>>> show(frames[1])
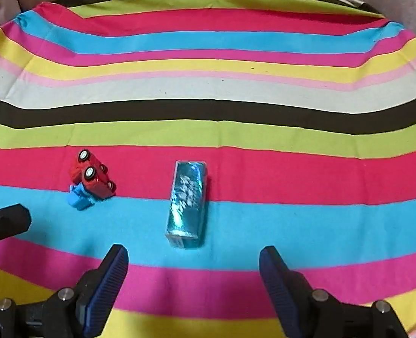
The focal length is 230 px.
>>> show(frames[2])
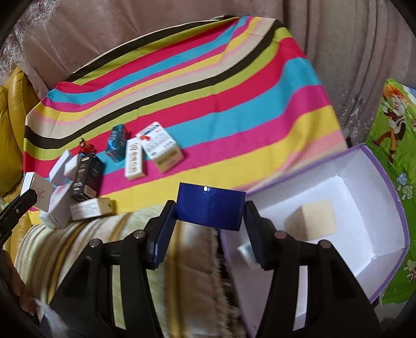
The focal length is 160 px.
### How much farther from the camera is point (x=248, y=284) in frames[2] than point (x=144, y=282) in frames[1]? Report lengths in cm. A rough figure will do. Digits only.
3

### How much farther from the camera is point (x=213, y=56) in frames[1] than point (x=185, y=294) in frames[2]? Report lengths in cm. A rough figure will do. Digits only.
29

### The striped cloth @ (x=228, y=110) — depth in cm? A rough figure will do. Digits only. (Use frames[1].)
29

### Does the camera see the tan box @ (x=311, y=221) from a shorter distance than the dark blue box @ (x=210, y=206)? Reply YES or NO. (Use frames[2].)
NO

